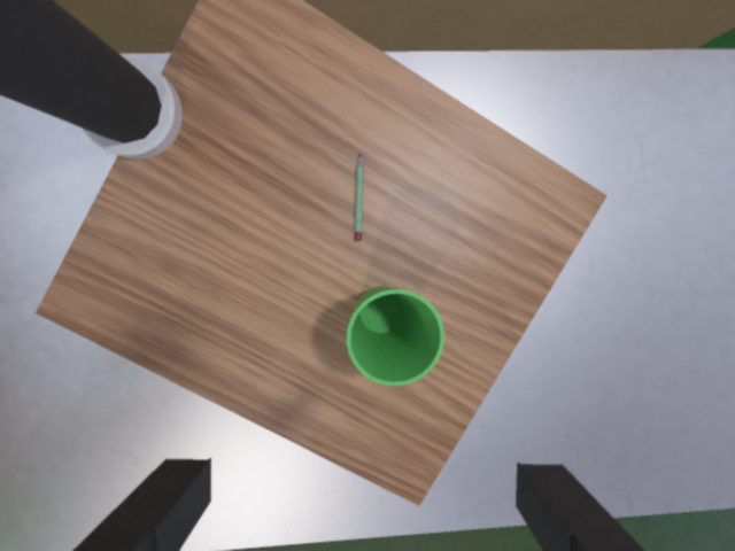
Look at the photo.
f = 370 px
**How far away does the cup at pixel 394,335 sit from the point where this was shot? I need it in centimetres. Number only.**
38.1

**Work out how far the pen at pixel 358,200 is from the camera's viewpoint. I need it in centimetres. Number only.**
37.9

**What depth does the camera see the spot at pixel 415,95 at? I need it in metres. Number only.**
0.379

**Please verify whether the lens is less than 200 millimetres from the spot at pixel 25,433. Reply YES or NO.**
NO

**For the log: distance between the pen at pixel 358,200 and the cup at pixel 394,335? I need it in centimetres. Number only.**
14.2

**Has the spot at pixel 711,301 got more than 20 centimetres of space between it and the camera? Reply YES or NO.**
YES

